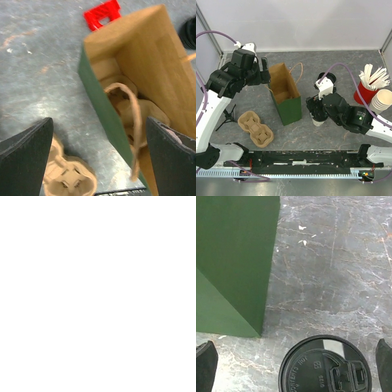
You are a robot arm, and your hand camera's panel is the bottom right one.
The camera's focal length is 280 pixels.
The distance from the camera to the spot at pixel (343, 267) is 16.5 inches.
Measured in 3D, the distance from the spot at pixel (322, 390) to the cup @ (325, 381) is 0.3 inches.
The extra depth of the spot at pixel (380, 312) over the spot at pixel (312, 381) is 5.5 inches.
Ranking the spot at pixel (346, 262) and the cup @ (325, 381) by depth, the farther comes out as the spot at pixel (346, 262).
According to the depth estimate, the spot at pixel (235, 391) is 14.4 inches from the camera.
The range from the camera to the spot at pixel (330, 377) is 10.1 inches.
